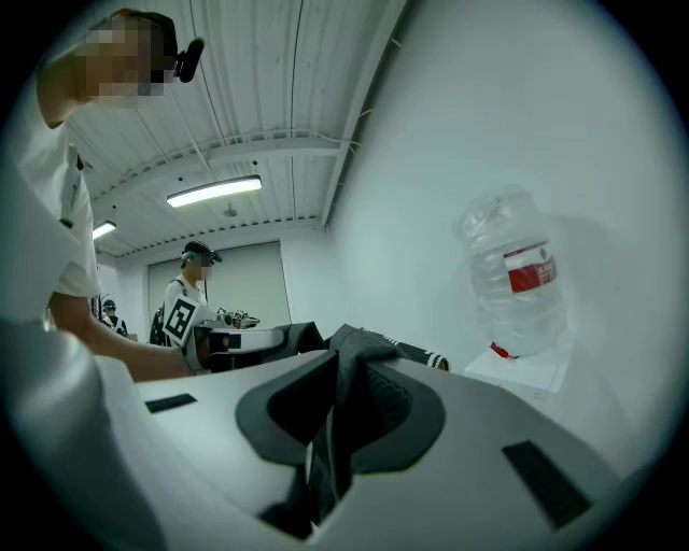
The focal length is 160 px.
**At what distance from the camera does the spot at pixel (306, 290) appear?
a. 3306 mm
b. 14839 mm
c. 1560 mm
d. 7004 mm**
a

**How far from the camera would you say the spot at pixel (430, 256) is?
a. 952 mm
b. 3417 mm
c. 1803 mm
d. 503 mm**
a

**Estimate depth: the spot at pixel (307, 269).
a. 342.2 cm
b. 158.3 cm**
a

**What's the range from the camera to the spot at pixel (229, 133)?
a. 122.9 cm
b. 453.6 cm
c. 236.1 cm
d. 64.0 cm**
a

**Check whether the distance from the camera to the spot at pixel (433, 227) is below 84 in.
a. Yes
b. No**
a

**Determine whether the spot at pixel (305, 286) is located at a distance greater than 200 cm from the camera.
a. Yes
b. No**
a

